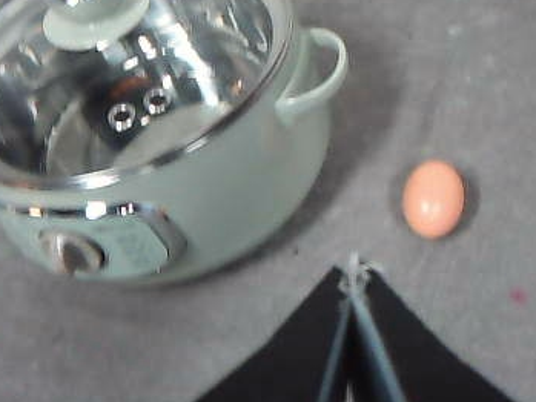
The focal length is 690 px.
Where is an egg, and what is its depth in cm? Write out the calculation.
Position in the image: (435, 198)
Endpoints: (433, 160), (433, 240)
Apparent span = 240 - 160 = 80 px
Actual span ~ 5.7 cm
Depth = focal length * actual span / apparent span = 690 * 5.7 / 80 = 49.2 cm
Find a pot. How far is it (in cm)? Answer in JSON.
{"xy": [149, 135], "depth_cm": 55.4}
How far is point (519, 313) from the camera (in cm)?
44.1
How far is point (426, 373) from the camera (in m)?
0.089
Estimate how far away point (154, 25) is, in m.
0.522
